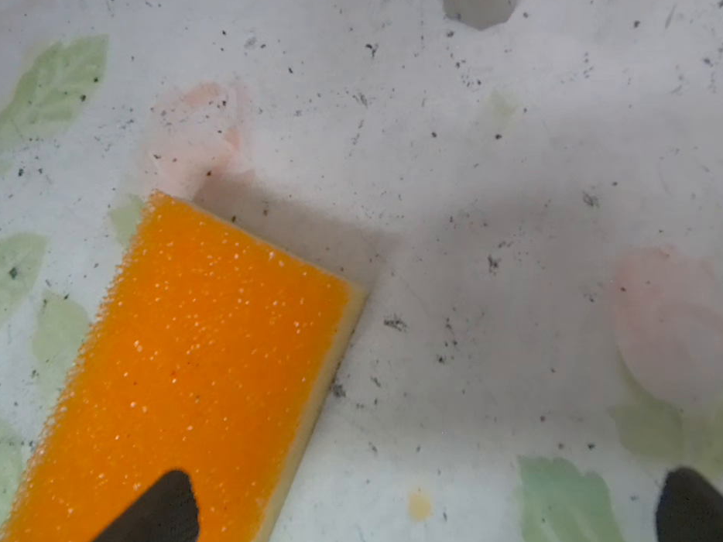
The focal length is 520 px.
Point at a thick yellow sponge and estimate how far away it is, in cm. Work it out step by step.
Location: (197, 389)
Edges: (65, 388), (289, 486)
Size in pixels = √((289 − 65)² + (486 − 388)²) = 244 px
Real size ≈ 7.2 cm
Distance = focal length × real size / size in pixels = 520 × 7.2 / 244 = 15.3 cm
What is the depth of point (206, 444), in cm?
14.6
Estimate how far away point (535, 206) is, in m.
0.160
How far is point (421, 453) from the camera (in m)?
0.155
